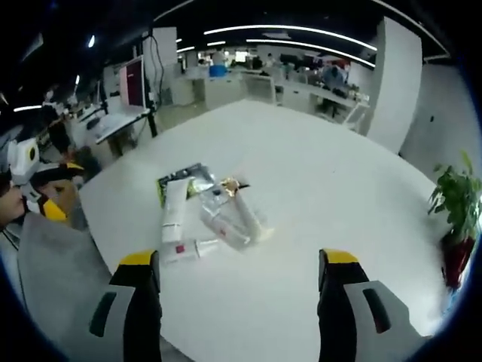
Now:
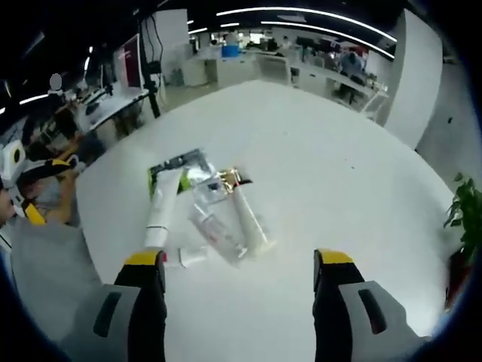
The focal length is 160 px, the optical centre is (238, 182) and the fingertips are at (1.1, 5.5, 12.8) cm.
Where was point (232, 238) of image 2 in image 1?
[238, 231]
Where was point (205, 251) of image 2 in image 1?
[217, 243]
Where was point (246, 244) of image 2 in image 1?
[249, 235]
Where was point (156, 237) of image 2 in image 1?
[172, 233]
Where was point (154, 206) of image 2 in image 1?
[166, 209]
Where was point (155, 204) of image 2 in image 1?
[167, 207]
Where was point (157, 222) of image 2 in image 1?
[172, 221]
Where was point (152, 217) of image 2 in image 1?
[166, 218]
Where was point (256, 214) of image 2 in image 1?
[256, 211]
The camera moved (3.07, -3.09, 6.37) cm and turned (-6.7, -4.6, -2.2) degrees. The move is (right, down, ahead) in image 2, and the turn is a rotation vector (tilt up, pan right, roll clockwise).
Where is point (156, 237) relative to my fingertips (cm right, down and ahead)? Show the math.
Match in image 1: (172, 233)
Lens distortion: too large to triangulate
Depth by eye: about 22.6 cm
Right of the camera: about -13.4 cm
Down from the camera: about 9.0 cm
Offset = (right, down, depth) - fingertips = (-13.4, 9.0, 22.6) - (1.1, 5.5, 12.8) = (-14.5, 3.5, 9.8) cm
Between the fingers? no
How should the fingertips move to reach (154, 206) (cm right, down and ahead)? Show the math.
Match in image 1: (166, 209)
Lens distortion: too large to triangulate
Depth by eye: about 27.0 cm
Right of the camera: about -15.8 cm
Down from the camera: about 4.5 cm
Offset = (right, down, depth) - fingertips = (-15.8, 4.5, 27.0) - (1.1, 5.5, 12.8) = (-16.9, -1.0, 14.2) cm
Between the fingers? no
